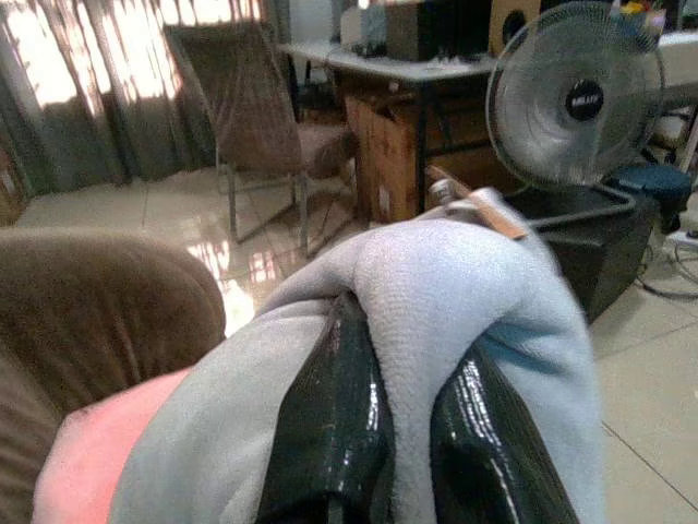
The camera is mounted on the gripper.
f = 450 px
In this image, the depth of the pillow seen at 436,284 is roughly 3 in.
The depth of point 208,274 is 27 in.
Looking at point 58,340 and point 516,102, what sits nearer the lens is point 58,340.
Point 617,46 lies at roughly 40 in from the camera.
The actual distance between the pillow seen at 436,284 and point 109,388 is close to 26 in.
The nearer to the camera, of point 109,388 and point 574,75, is point 109,388.
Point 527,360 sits 4 in from the camera.
